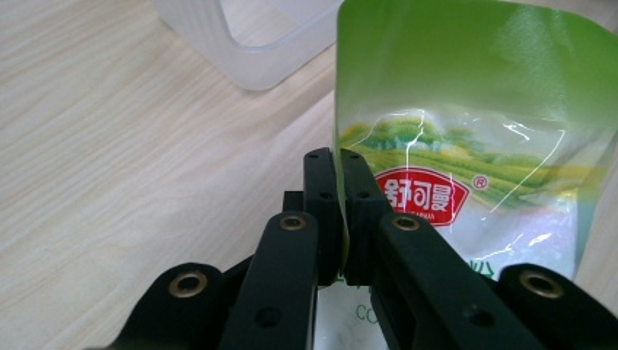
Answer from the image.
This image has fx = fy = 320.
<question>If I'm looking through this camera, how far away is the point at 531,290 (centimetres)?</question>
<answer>~6 centimetres</answer>
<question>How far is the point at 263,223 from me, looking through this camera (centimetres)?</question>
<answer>~19 centimetres</answer>
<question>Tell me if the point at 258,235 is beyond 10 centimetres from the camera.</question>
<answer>Yes</answer>
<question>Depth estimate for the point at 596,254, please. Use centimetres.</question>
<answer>~20 centimetres</answer>
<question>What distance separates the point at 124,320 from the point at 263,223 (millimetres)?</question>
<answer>~89 millimetres</answer>
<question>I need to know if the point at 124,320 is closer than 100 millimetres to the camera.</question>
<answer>No</answer>
